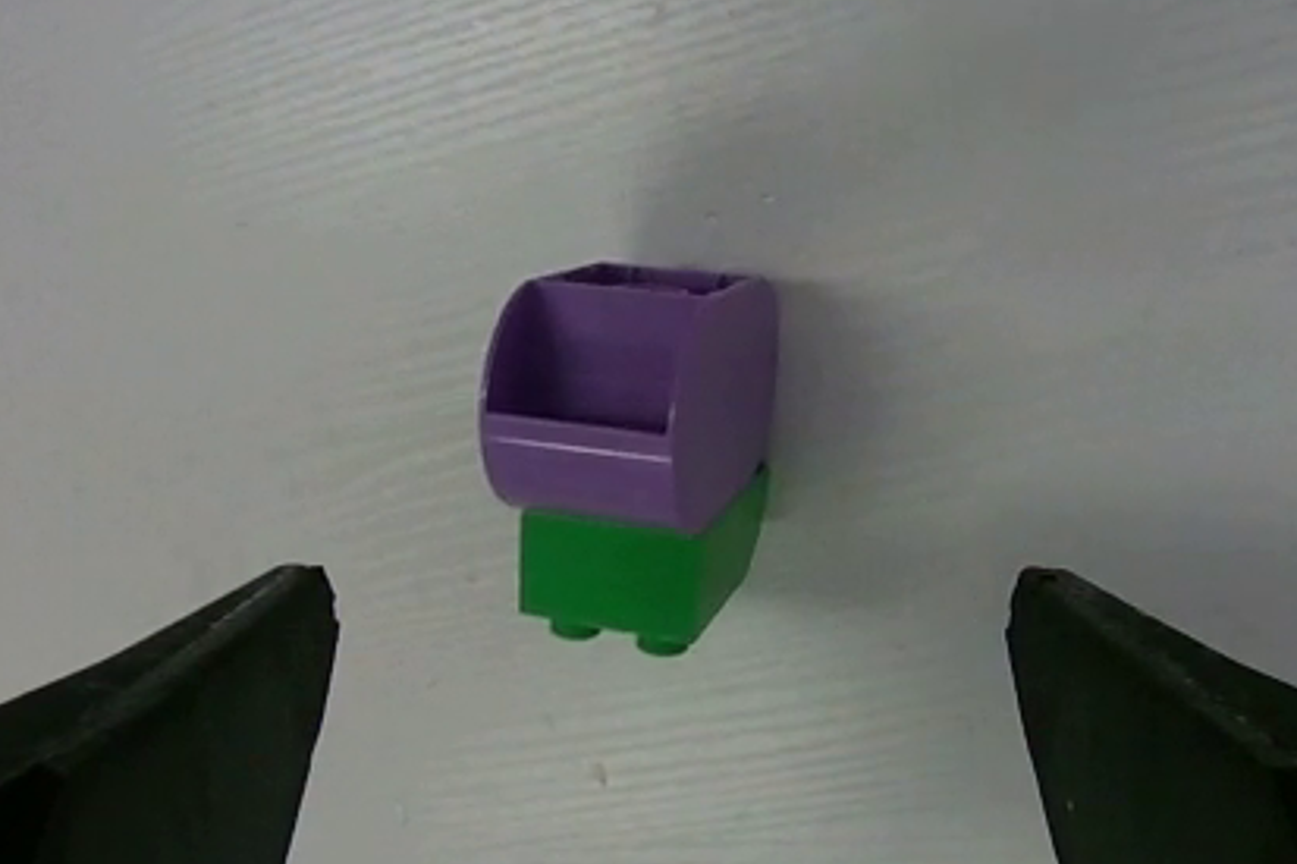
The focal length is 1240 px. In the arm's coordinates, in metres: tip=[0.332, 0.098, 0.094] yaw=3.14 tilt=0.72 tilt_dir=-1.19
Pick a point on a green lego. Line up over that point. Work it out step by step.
Green lego: pixel (657, 585)
Where the gripper would land: (823, 438)
Gap right in the picture ≈ -0.017 m
Gap up in the picture ≈ -0.016 m
Picture right, in the arm's axes = (cos(yaw), sin(yaw)) = (cos(3.14), sin(3.14)) = (-1.000, 0.002)
Picture up, in the arm's axes = (-sin(yaw), cos(yaw)) = (-0.002, -1.000)
Move = gap right × picture right + gap up × picture up = -0.017 × (-1.000, 0.002) + (-0.016) × (-0.002, -1.000) = (0.017, 0.016) m
Goal = tip + move = (0.332, 0.098) + (0.017, 0.016) = (0.349, 0.114) m
Distance to move = √(0.017² + 0.016²) = 0.023 m
Lined up before moving (within 0.02 m)? 0.023 ≥ 0.02, so no
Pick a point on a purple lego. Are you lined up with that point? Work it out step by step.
Purple lego: pixel (629, 372)
Where the gripper would land: (823, 438)
Gap right in the picture ≈ -0.018 m
Gap up in the picture ≈ 0.021 m
Picture right, in the arm's axes = (cos(yaw), sin(yaw)) = (cos(3.14), sin(3.14)) = (-1.000, 0.002)
Picture up, in the arm's axes = (-sin(yaw), cos(yaw)) = (-0.002, -1.000)
Move = gap right × picture right + gap up × picture up = -0.018 × (-1.000, 0.002) + 0.021 × (-0.002, -1.000) = (0.018, -0.021) m
Goal = tip + move = (0.332, 0.098) + (0.018, -0.021) = (0.350, 0.077) m
Distance to move = √(0.018² + (-0.021)²) = 0.028 m
Lined up (within 0.02 m)? 0.028 ≥ 0.02, so no
